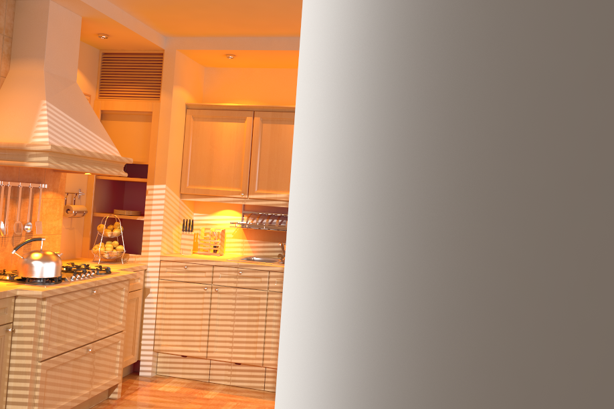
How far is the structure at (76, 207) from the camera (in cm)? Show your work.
Endpoints: (80, 189), (80, 217)
Actual size: about 21.8 cm
Apparent size = 217 - 189 = 28 px
Focal length: about 590 px
Distance = focal length * actual size / apparent size = 590 * 21.8 / 28 = 459.4 cm
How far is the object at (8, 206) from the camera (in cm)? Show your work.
Endpoints: (9, 185), (6, 235)
Actual size: about 31.5 cm
Apparent size = sqrt((9 - 6)^2 + (235 - 185)^2) = 50 px
Distance = focal length * actual size / apparent size = 590 * 31.5 / 50 = 371.7 cm
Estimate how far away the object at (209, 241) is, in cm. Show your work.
Endpoints: (210, 228), (210, 255)
Actual size: about 22.9 cm
Apparent size = 255 - 228 = 27 px
Distance = focal length * actual size / apparent size = 590 * 22.9 / 27 = 500.4 cm
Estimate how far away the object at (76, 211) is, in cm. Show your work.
Endpoints: (63, 211), (87, 211)
Actual size: about 18.3 cm
Apparent size = 87 - 63 = 24 px
Distance = focal length * actual size / apparent size = 590 * 18.3 / 24 = 449.9 cm
